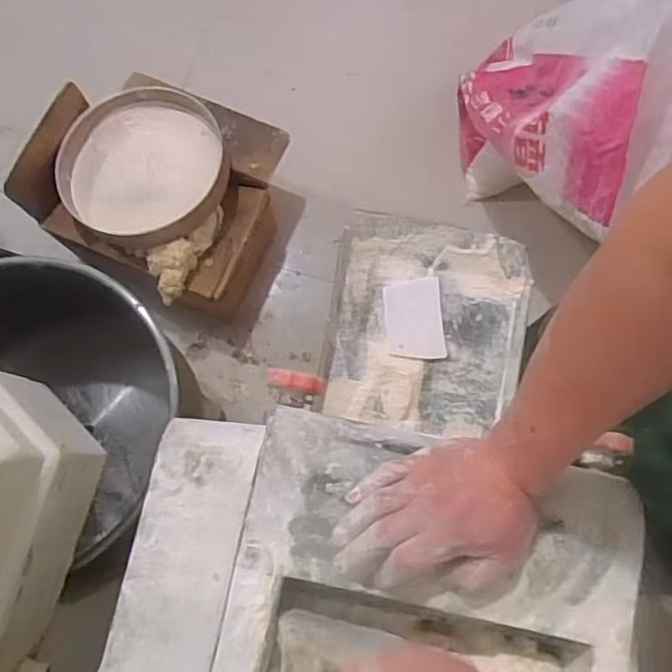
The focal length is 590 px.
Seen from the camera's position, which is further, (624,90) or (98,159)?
(98,159)

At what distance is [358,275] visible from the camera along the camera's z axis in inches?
36.78

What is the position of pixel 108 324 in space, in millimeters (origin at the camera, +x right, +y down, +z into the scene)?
(-407, -21, 1051)

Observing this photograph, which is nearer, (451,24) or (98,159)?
(98,159)

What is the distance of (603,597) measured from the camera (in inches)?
18.96

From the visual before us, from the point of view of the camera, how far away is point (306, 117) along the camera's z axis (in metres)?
1.482

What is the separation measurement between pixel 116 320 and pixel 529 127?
0.811 metres

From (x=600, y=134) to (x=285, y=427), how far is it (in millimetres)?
702

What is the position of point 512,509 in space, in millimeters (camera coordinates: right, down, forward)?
(135, 133, 450)

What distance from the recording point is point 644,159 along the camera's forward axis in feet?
3.095

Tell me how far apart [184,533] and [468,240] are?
62.9 centimetres

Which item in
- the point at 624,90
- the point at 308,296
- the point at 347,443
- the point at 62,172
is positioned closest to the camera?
the point at 347,443

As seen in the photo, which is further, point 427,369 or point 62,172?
point 62,172

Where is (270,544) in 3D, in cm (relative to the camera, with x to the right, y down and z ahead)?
(-5.4, 17.1, 48.3)

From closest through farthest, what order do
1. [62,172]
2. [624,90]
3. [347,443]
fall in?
[347,443] < [624,90] < [62,172]

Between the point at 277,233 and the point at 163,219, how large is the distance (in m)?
0.336

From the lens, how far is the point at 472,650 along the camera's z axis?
53.5 cm

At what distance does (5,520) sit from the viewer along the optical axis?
1.599 feet

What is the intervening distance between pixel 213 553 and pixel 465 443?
9.25 inches

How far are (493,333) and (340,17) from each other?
1230mm

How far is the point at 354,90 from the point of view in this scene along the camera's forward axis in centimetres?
147.1

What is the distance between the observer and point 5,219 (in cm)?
142.2

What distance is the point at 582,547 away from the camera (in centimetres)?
49.1
